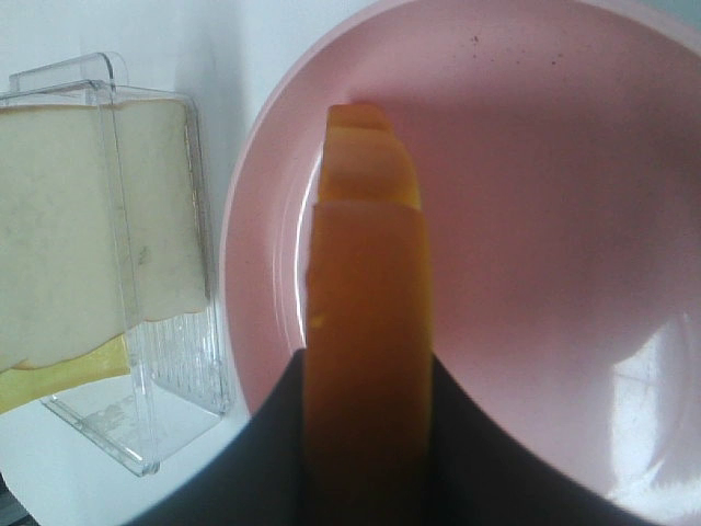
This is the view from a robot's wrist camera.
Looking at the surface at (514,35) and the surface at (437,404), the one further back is the surface at (514,35).
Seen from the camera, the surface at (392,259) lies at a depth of 8 cm.
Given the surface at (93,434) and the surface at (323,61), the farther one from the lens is the surface at (93,434).
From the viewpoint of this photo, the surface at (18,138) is 20 cm away.
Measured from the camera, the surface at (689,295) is 14 cm away.
